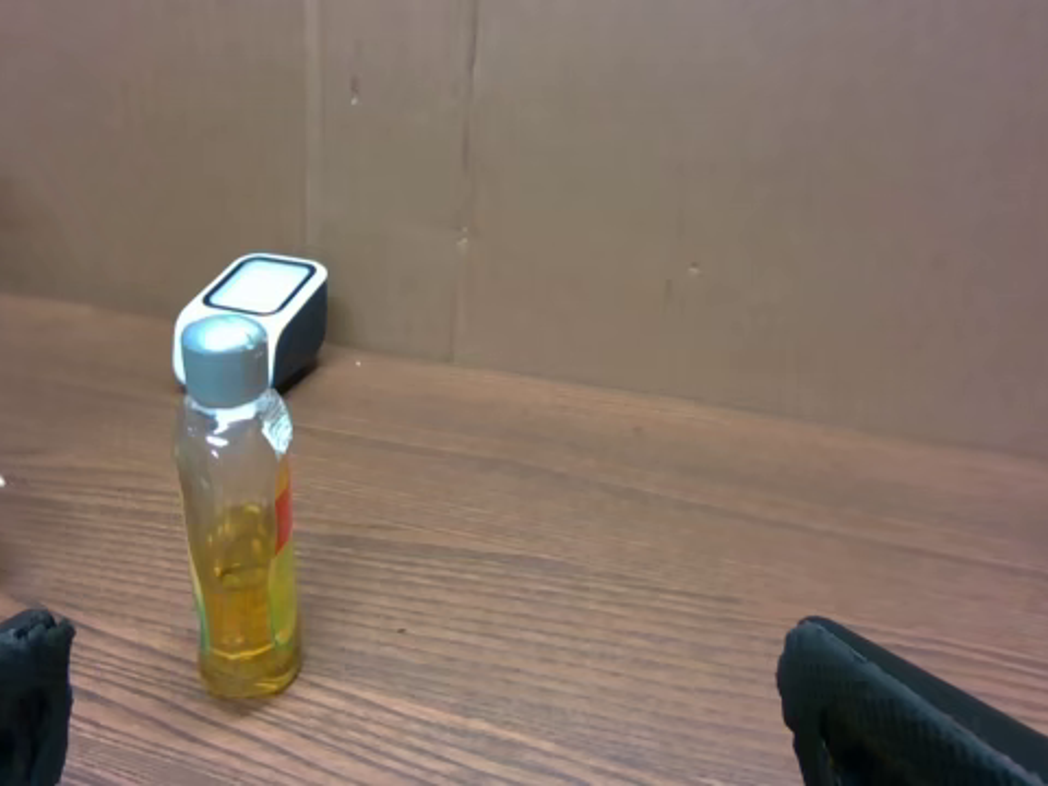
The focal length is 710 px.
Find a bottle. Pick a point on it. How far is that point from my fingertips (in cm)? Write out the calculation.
Where the fingertips would meet: at (441, 649), depth ~ 9.5 cm
Bottle: at (234, 415), depth ~ 25.9 cm
Ahead = object depth - fingertip depth = 25.9 - 9.5 = 16.4 cm
Right of the fingertips ~ -7.6 cm
Down from the fingertips ~ -2.5 cm
Straight-line distance = sqrt(ahead**2 + right**2 + down**2) = sqrt(16.4**2 + (-7.6)**2 + (-2.5)**2) = 18.2 cm
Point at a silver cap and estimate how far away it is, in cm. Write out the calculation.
Location: (223, 339)
Edges: (222, 315), (228, 404)
Size in pixels = sqrt((228 - 222)**2 + (404 - 315)**2) = 89 px
Physical size ~ 3.3 cm
Distance = focal length * physical size / size in pixels = 710 * 3.3 / 89 = 26.3 cm
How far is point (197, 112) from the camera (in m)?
0.638
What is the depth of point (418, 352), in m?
0.664
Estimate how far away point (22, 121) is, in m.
0.693
